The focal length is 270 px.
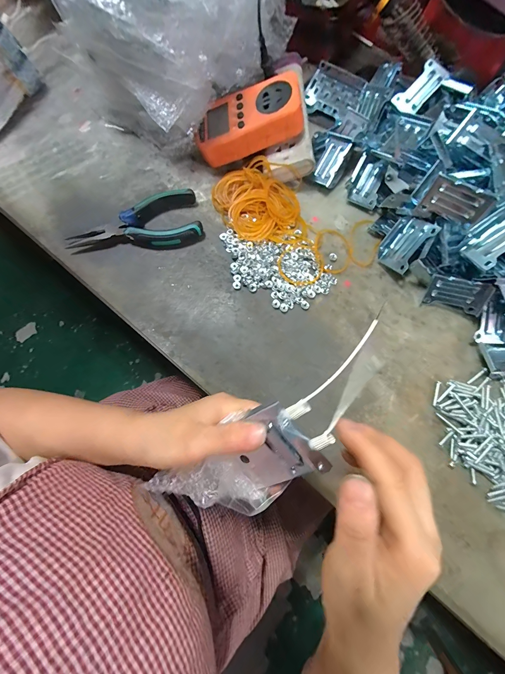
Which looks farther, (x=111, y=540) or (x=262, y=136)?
(x=262, y=136)

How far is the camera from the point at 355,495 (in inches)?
5.93

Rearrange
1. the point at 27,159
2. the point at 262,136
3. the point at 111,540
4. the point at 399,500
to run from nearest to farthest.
the point at 399,500
the point at 111,540
the point at 262,136
the point at 27,159

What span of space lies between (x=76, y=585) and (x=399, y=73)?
0.602m

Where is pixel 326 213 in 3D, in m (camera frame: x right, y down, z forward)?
(0.095, -0.160, 0.353)

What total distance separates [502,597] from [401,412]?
0.597 feet

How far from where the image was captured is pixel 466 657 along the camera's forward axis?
0.871 metres

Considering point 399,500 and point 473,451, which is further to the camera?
point 473,451

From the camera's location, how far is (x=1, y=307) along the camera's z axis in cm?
119.8

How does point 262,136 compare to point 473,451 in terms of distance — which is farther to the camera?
point 262,136

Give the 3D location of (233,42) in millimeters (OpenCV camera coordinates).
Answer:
(-21, -329, 306)

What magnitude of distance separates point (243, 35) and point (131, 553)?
0.512 metres

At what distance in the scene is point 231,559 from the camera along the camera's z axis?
1.090 ft

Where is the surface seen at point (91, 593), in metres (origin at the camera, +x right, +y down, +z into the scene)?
(-0.099, 0.158, 0.169)

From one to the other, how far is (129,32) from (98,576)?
453mm

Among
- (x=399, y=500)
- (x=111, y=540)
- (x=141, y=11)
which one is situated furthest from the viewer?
(x=141, y=11)

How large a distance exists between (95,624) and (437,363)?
36.1 centimetres

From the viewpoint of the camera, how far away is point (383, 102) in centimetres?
34.7

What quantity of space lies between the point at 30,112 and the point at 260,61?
1.038ft

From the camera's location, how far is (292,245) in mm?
330

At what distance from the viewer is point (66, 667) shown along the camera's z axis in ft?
0.474

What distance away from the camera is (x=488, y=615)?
254mm

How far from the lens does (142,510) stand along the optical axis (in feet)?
0.759
